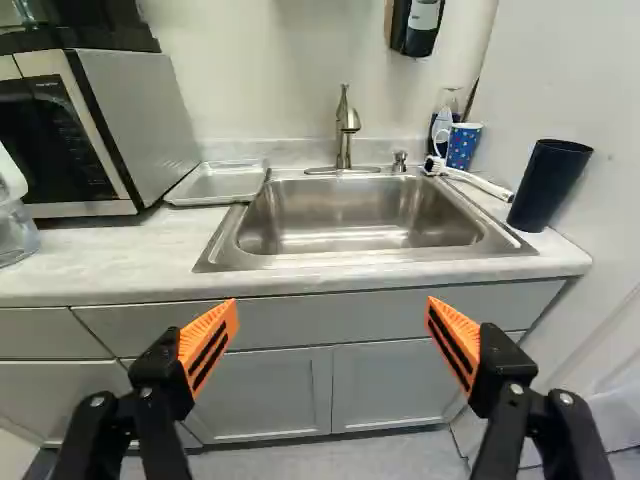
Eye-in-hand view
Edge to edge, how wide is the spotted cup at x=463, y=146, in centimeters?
8.1 cm
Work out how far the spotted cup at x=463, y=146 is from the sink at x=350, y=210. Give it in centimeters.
38.8 cm
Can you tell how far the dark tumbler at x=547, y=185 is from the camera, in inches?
17.1 in
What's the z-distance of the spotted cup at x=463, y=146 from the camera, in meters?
0.704 m
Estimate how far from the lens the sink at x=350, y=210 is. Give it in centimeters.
81.6 cm
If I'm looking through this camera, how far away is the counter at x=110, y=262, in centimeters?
42.5 cm
